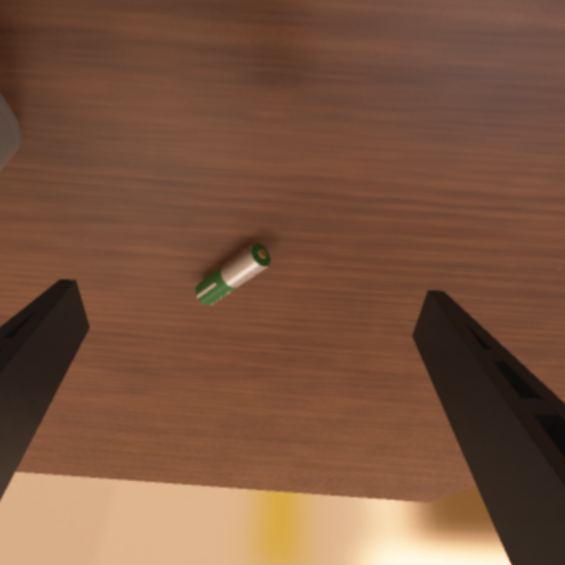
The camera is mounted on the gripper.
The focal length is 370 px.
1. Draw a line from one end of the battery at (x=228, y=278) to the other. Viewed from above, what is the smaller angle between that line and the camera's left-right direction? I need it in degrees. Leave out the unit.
47
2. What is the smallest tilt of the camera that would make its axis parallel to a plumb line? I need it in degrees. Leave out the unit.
53
